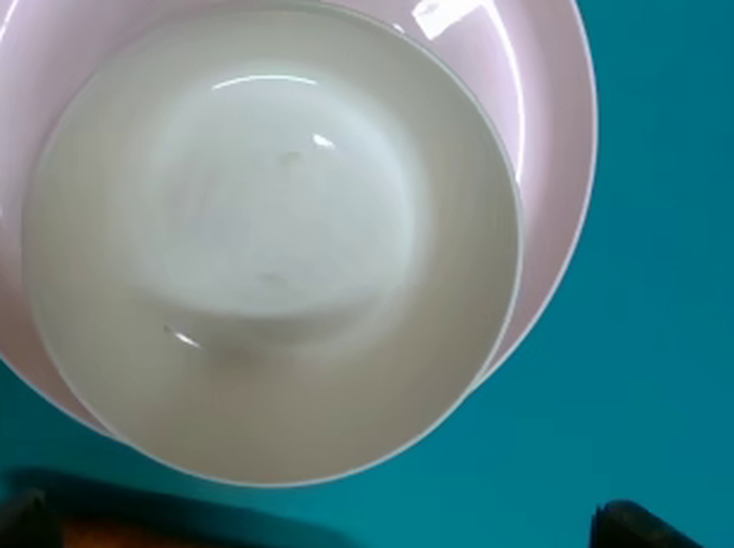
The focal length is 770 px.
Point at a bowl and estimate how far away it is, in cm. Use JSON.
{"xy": [269, 224], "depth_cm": 23.2}
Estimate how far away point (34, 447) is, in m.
0.242
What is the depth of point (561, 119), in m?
0.225
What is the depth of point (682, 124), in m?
0.242
